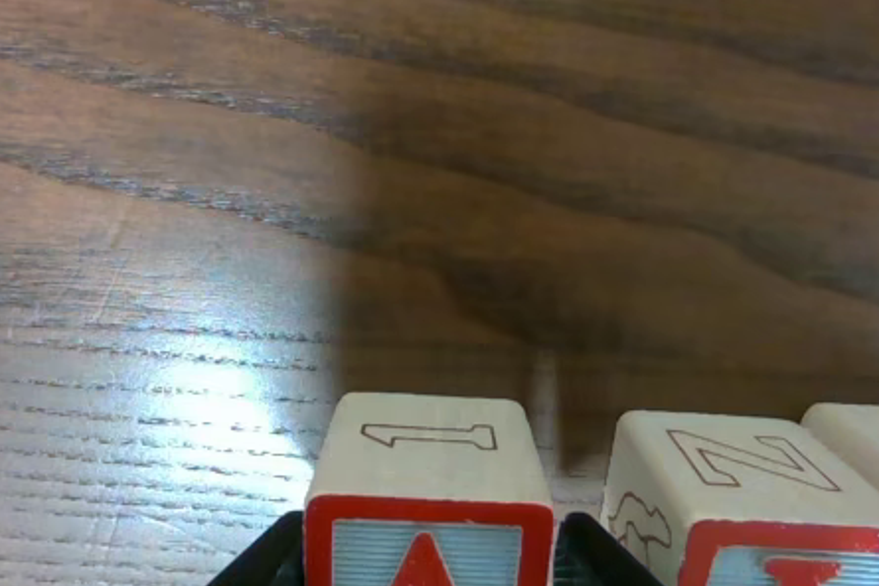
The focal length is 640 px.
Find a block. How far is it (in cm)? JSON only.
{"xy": [429, 510], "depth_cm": 7.2}
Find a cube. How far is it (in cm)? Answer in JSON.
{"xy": [753, 523], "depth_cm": 7.4}
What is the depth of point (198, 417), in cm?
10.3
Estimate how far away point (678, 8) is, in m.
0.086
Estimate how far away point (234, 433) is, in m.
0.104
